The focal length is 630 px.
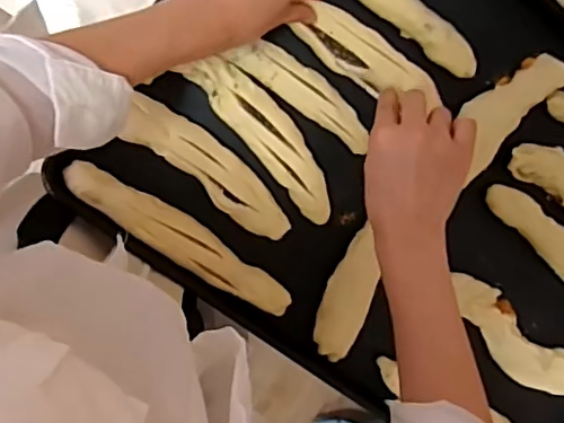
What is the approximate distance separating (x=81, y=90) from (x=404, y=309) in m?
0.25

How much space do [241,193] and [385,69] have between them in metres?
0.17

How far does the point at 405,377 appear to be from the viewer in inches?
17.04

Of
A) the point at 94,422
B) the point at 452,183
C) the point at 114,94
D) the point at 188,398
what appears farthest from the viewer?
the point at 452,183

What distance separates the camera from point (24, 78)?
0.34 m

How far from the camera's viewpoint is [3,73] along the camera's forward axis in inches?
13.26

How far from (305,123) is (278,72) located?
53mm

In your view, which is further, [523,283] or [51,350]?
[523,283]

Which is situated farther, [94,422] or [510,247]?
[510,247]

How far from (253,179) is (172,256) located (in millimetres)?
101

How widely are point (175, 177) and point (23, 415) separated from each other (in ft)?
1.27

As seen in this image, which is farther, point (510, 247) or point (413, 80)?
point (510, 247)

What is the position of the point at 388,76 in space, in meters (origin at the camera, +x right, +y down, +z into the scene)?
(0.094, -0.121, 0.565)

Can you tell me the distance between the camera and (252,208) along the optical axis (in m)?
0.57

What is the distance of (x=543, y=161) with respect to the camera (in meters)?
0.60

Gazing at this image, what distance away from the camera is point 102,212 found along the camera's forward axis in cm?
55.6

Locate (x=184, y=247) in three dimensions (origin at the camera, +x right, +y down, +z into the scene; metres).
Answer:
(-0.088, 0.032, 0.568)

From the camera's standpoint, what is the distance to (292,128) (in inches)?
22.29

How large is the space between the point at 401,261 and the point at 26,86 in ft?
0.87

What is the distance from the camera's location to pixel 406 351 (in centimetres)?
43.4

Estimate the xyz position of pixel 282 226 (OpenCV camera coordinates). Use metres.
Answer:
(0.000, 0.013, 0.578)

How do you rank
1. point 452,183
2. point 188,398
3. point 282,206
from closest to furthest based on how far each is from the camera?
point 188,398 → point 452,183 → point 282,206

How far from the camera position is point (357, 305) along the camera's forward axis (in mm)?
605
